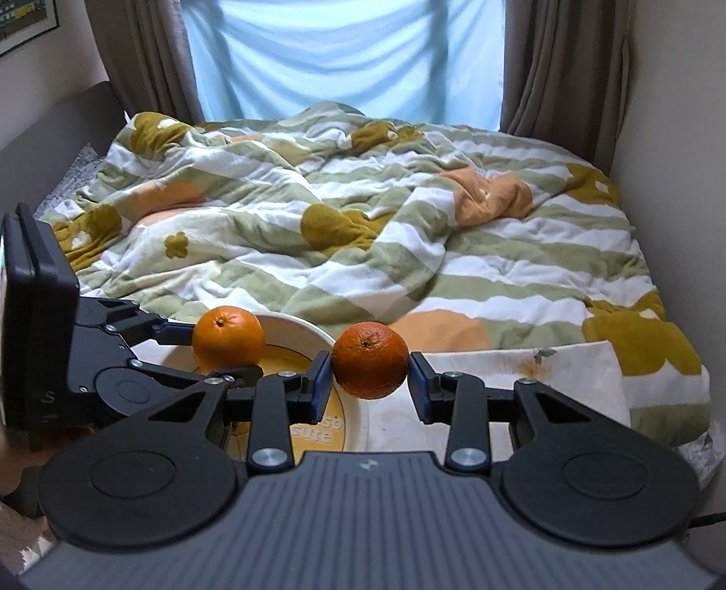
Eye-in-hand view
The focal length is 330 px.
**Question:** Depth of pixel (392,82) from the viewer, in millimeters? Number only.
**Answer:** 1164

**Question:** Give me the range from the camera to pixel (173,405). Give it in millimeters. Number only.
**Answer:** 76

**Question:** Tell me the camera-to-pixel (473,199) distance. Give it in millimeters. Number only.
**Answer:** 695

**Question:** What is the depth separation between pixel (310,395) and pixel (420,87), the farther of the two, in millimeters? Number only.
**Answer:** 1058

